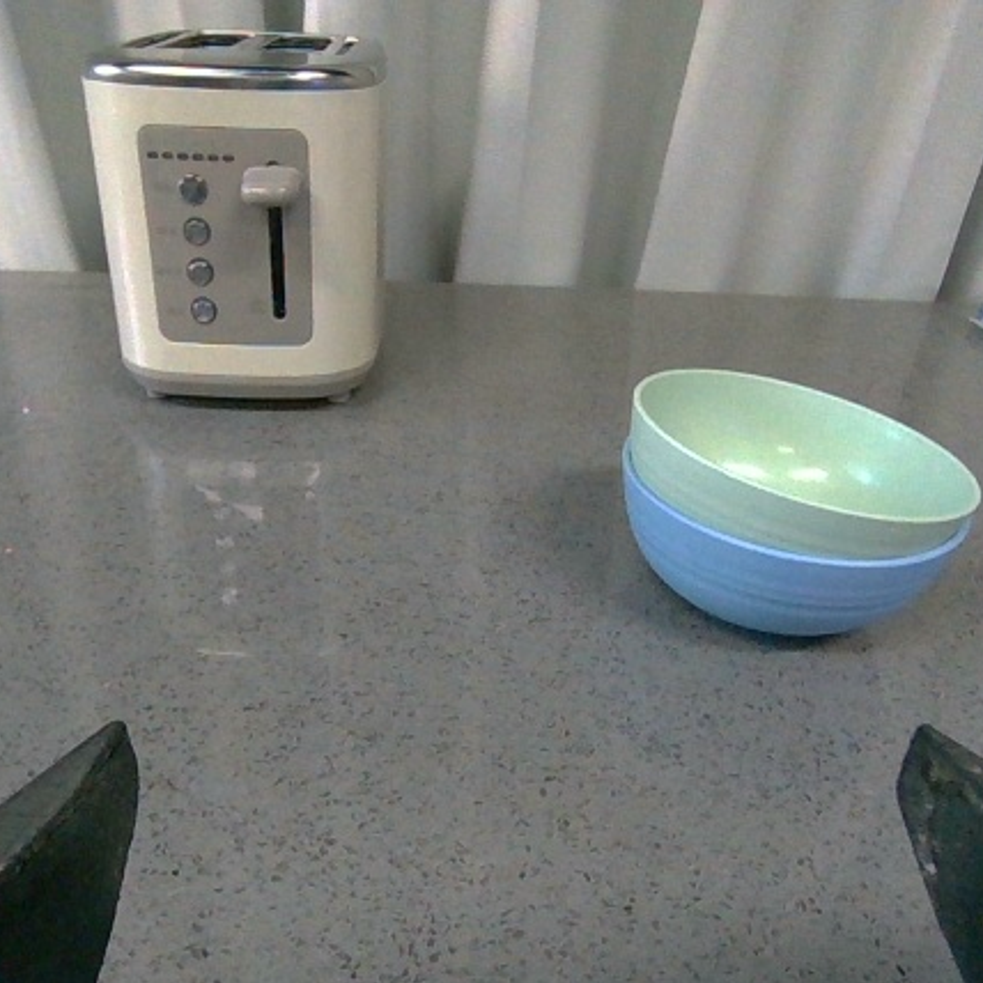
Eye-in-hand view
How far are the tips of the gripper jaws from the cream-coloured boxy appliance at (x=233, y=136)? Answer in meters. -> 0.432 meters.
